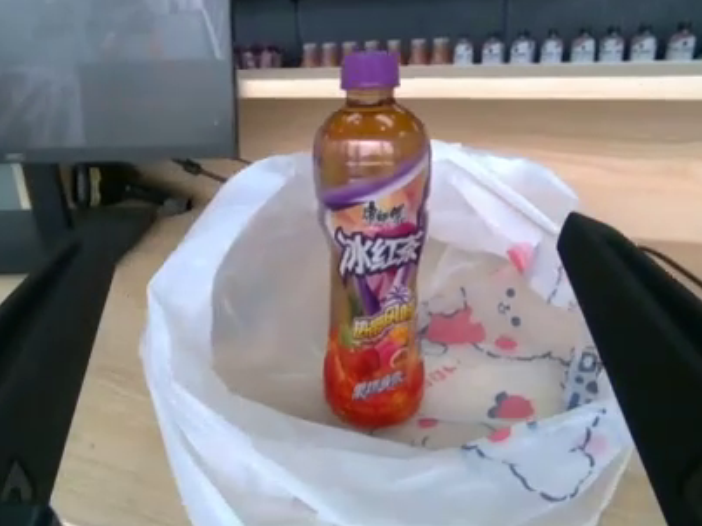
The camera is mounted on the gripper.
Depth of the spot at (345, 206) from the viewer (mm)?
299 mm
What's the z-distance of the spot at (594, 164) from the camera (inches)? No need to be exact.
23 in
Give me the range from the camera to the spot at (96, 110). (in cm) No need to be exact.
57 cm
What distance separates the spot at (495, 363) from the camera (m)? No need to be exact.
0.42 m
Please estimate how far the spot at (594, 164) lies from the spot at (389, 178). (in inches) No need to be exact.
15 in
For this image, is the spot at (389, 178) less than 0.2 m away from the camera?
no
